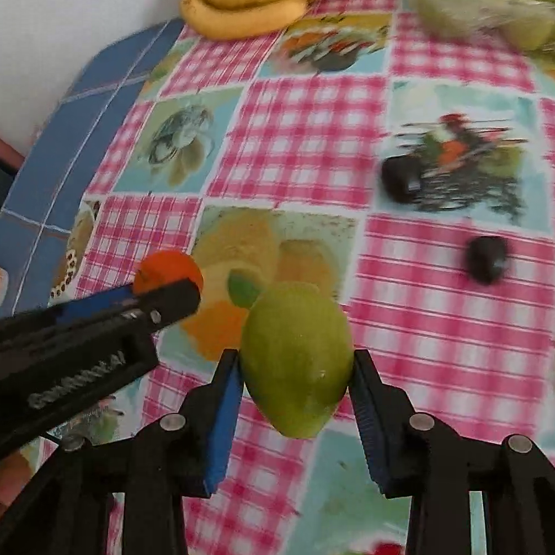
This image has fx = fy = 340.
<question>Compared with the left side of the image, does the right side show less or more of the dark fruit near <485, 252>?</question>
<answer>more</answer>
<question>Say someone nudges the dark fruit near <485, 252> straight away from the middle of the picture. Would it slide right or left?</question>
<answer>right</answer>
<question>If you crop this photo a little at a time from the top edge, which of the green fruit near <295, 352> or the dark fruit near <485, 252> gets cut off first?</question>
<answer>the dark fruit</answer>
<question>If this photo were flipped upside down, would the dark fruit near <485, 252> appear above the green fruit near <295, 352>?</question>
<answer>no</answer>
